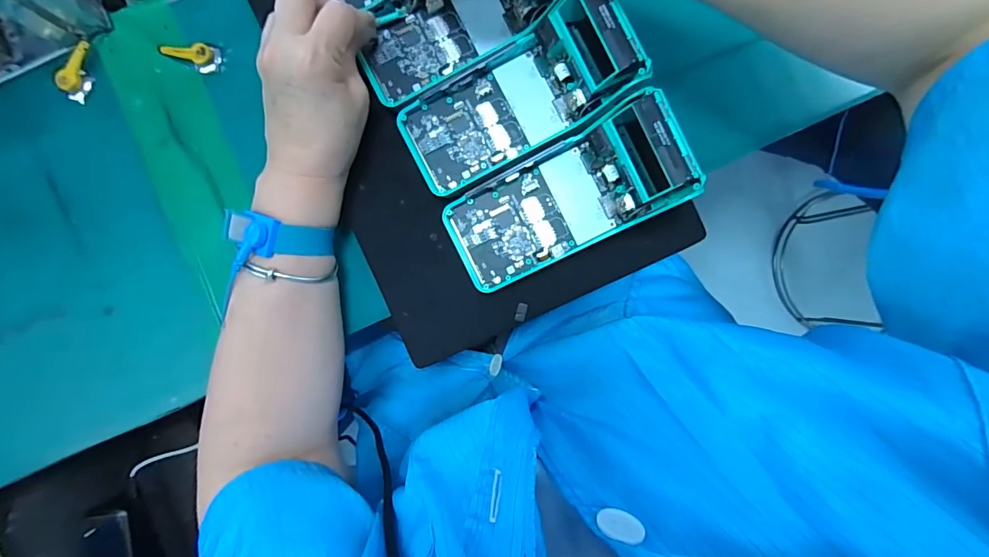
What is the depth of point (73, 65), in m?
0.355
